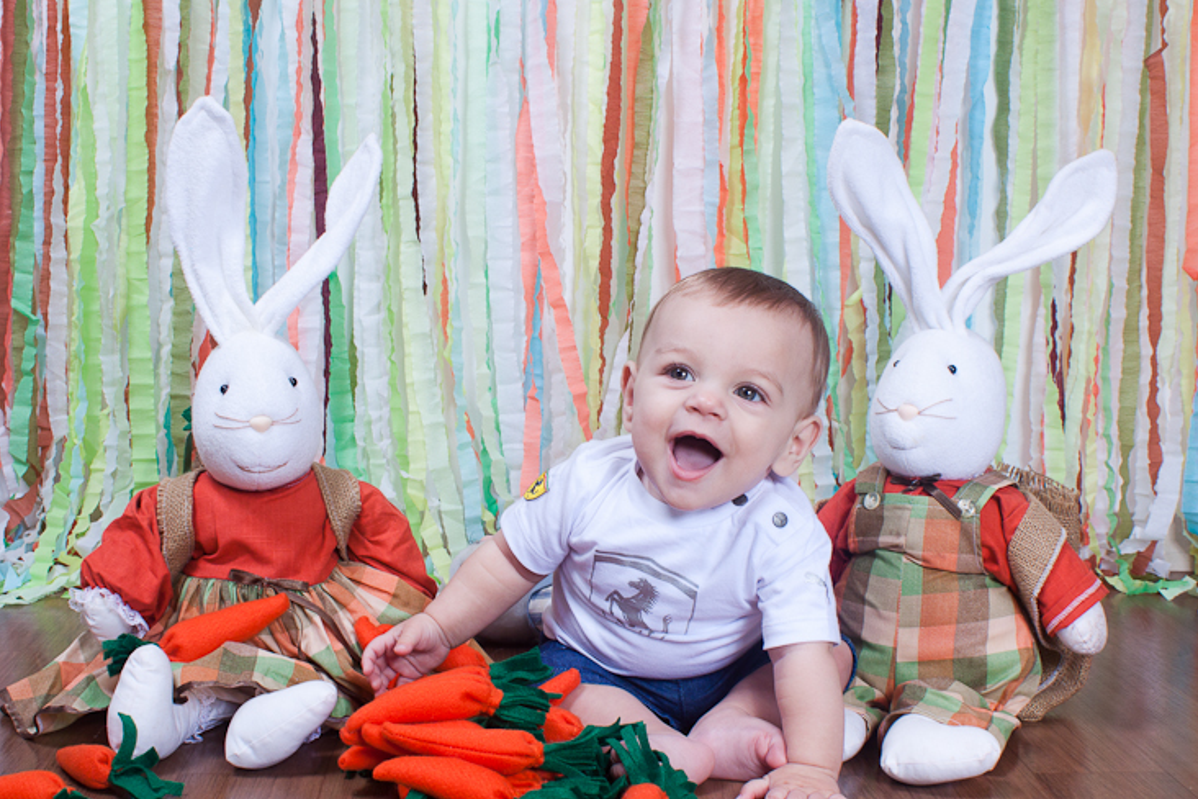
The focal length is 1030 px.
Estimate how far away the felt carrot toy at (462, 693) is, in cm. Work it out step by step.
Edges: (352, 714), (545, 720)
Real size ≈ 17.2 cm
Apparent size = √((545 − 352)² + (720 − 714)²) = 193 px
Depth = focal length × real size ÷ apparent size = 1030 × 17.2 ÷ 193 = 91.8 cm
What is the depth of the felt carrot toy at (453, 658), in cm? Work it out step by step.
Edges: (354, 631), (489, 666)
Real size ≈ 14.5 cm
Apparent size = √((489 − 354)² + (666 − 631)²) = 139 px
Depth = focal length × real size ÷ apparent size = 1030 × 14.5 ÷ 139 = 107.4 cm
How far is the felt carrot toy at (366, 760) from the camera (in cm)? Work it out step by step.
Edges: (341, 755), (394, 755)
Real size ≈ 4.6 cm
Apparent size = 394 − 341 = 53 px
Depth = focal length × real size ÷ apparent size = 1030 × 4.6 ÷ 53 = 89.4 cm
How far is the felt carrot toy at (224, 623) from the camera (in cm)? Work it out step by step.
Edges: (162, 650), (289, 602)
Real size ≈ 13.2 cm
Apparent size = √((289 − 162)² + (650 − 602)²) = 136 px
Depth = focal length × real size ÷ apparent size = 1030 × 13.2 ÷ 136 = 100.0 cm
